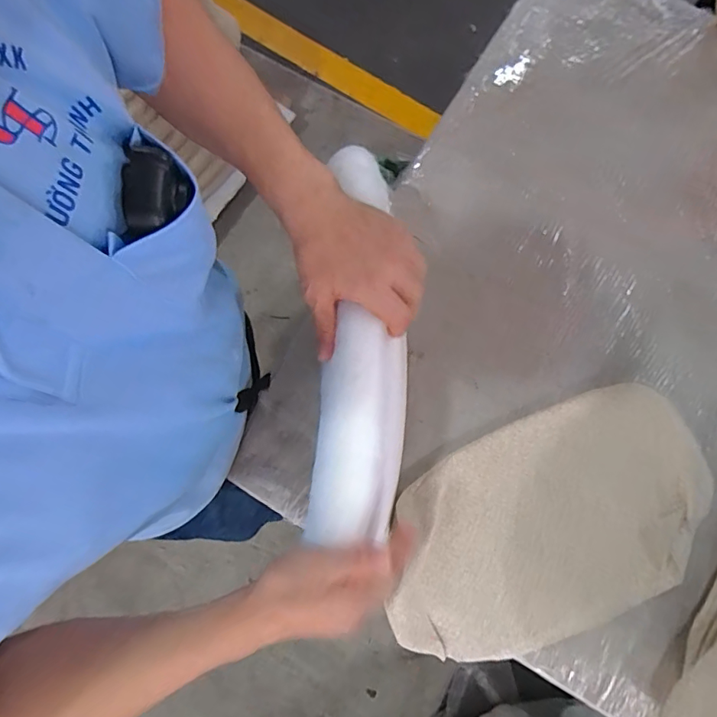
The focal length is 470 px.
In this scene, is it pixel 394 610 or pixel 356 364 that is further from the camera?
pixel 394 610

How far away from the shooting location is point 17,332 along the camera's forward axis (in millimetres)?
210

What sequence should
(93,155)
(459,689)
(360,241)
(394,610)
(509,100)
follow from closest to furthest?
1. (93,155)
2. (360,241)
3. (394,610)
4. (509,100)
5. (459,689)

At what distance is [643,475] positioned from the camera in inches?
24.40

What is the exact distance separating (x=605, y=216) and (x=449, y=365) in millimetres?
349

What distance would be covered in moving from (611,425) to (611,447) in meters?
0.029

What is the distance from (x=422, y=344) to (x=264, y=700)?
3.656 feet

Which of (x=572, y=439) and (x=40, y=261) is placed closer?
(x=40, y=261)

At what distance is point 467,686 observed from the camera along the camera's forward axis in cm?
124.8

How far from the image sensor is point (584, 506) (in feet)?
2.025

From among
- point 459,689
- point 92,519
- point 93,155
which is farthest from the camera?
point 459,689

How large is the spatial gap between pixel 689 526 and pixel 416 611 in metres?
0.368

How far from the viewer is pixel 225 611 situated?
0.377 m

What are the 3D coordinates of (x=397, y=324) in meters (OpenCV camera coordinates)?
(0.037, -0.032, 0.448)

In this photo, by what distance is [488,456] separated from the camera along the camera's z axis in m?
0.616

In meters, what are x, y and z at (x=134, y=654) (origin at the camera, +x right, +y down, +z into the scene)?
(-0.172, 0.227, 0.361)

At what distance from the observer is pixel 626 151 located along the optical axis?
2.466 ft

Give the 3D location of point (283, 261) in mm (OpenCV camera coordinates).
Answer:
(-227, -297, 1434)

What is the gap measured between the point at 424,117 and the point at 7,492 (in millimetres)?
1654

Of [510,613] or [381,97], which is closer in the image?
[510,613]

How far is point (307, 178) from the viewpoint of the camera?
0.405 meters

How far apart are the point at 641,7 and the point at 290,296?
1026mm

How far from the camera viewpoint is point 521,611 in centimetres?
59.3
